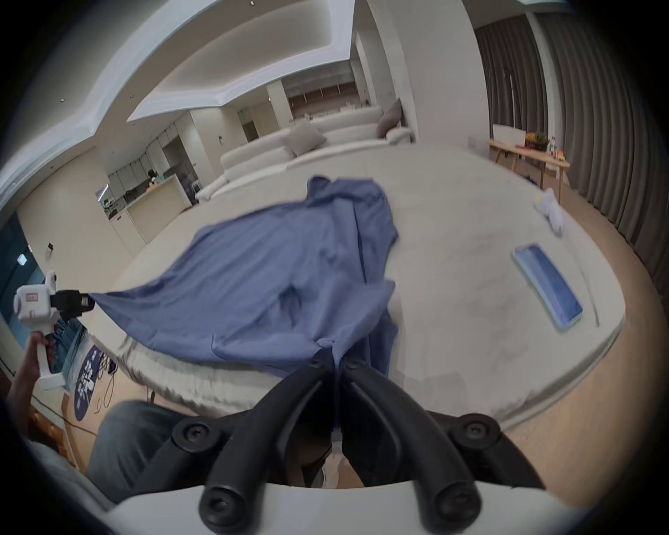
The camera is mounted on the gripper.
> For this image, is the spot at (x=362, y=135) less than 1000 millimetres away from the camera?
no
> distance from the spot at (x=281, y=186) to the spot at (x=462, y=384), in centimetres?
83.6 centimetres
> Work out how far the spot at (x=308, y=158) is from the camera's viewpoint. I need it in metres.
1.892 metres
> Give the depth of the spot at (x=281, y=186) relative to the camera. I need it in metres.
0.760 metres
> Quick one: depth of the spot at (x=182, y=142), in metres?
3.477 metres
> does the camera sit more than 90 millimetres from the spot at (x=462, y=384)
yes
